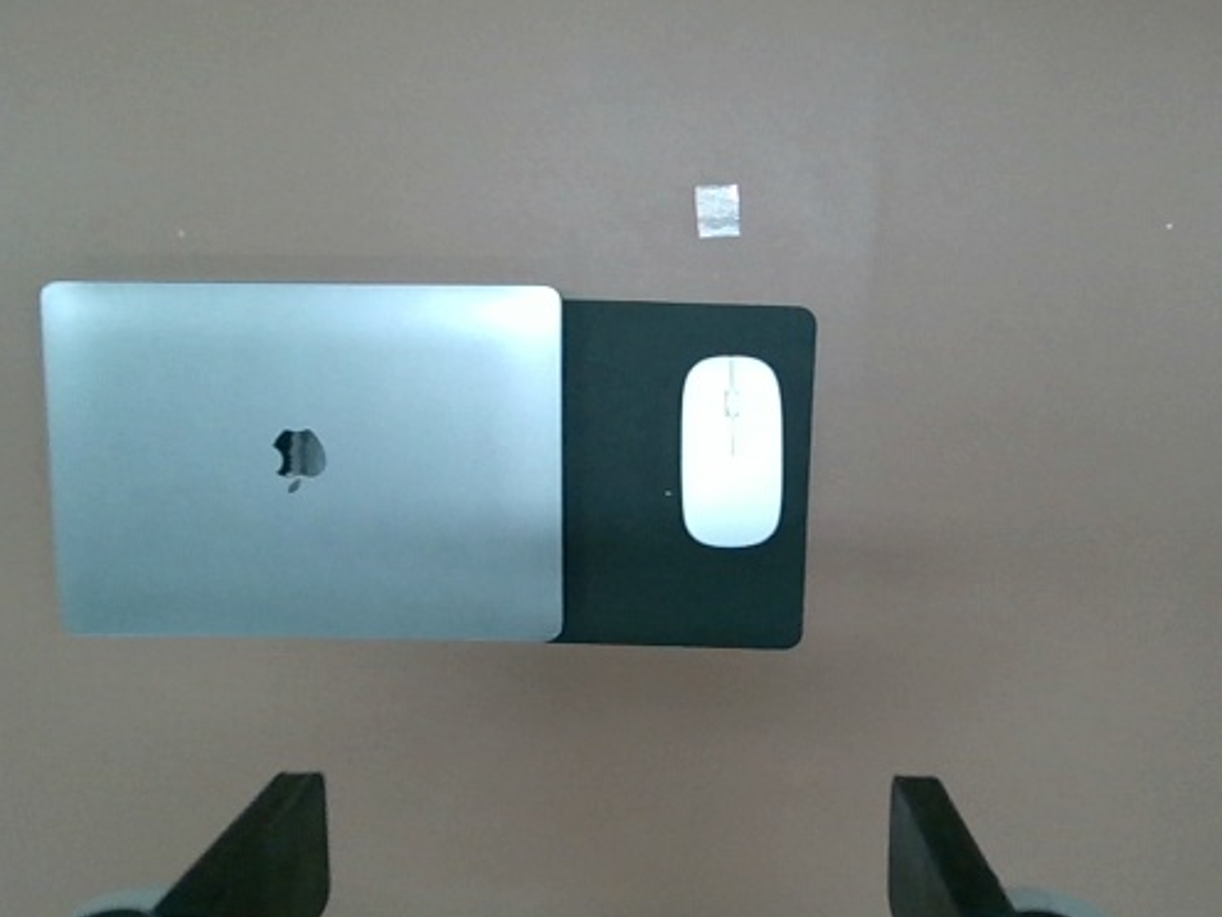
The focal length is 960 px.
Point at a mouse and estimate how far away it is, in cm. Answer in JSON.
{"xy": [730, 407], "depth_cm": 56.6}
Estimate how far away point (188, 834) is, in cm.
60.5
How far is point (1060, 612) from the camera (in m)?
0.58
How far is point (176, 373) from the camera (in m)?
0.56
